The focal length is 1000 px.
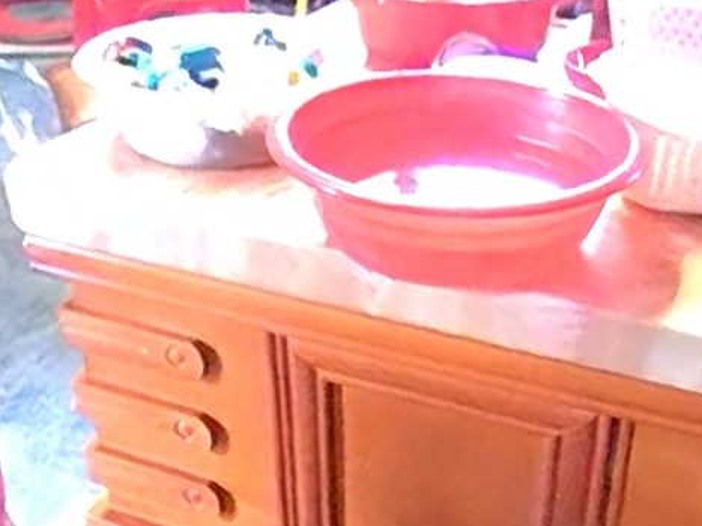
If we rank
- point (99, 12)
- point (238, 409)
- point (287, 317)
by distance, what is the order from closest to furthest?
1. point (287, 317)
2. point (238, 409)
3. point (99, 12)

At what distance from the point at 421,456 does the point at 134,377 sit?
1.082 feet

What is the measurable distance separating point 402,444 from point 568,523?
178 millimetres

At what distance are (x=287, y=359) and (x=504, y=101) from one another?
32.7 centimetres

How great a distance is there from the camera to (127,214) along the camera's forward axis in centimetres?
101.5

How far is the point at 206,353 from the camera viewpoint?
1.04 meters

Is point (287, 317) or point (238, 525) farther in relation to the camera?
point (238, 525)

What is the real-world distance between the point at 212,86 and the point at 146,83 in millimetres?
73

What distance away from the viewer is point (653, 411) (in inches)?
31.87

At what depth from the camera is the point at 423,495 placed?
1013 millimetres

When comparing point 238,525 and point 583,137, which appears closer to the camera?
point 583,137

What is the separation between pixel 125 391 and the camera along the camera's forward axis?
1114mm

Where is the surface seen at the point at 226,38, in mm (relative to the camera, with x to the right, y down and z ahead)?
(-133, -242, 1106)

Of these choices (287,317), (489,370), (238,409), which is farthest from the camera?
(238,409)

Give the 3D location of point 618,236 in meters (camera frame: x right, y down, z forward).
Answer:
(0.237, -0.024, 0.878)

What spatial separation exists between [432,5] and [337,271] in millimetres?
549

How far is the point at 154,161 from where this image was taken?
1039 millimetres

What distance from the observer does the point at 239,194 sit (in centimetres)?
94.8

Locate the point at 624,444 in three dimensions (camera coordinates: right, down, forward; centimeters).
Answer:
(23.9, 15.8, 85.9)

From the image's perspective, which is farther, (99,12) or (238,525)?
(99,12)

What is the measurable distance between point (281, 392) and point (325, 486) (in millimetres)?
118

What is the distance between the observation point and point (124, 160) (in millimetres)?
1069

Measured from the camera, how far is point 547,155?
3.097 ft
